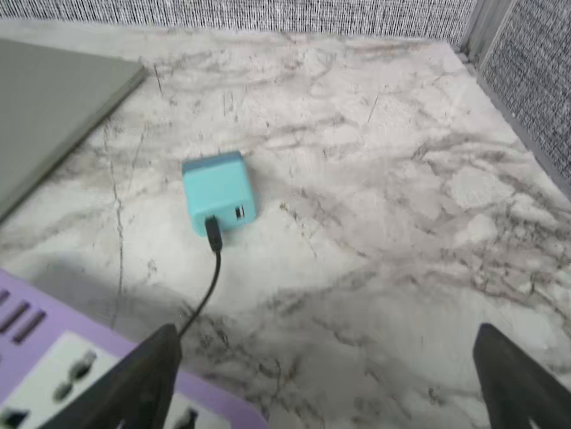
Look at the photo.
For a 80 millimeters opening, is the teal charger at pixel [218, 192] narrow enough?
yes
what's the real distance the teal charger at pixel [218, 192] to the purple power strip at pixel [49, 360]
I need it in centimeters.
10 centimeters
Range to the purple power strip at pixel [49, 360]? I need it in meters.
0.12 meters
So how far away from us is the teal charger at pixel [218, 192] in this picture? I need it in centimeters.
19 centimeters
